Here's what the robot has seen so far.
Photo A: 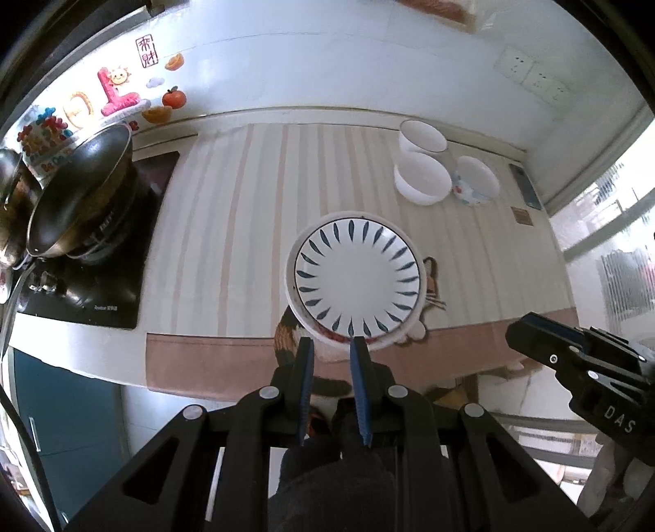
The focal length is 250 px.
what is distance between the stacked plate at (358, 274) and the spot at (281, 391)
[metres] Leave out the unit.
0.300
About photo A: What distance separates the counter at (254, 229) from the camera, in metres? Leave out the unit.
0.398
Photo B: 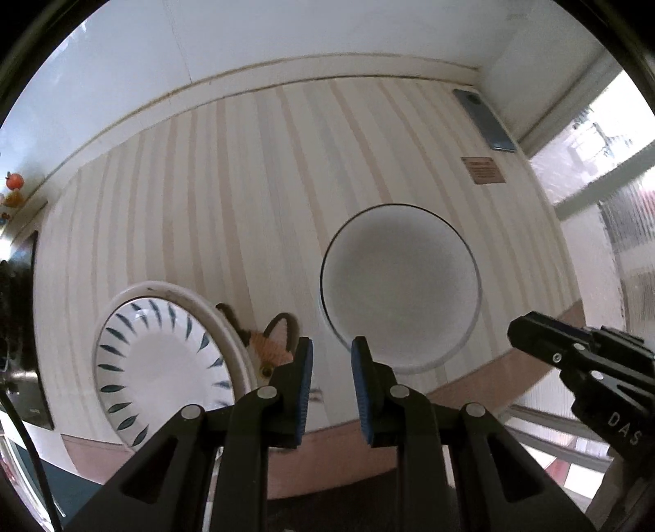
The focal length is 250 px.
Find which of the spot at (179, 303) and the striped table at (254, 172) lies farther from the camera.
striped table at (254, 172)
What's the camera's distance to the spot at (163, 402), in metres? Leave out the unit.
0.208
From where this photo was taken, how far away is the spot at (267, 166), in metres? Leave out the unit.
0.276
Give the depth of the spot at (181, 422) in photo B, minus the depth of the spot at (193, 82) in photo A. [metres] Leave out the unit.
-0.288
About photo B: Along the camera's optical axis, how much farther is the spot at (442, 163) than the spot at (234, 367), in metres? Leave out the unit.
0.098
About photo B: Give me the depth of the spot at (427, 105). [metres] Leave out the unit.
0.324
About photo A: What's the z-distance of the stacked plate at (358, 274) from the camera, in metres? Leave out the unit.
0.370
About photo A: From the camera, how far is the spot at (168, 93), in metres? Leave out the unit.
0.344
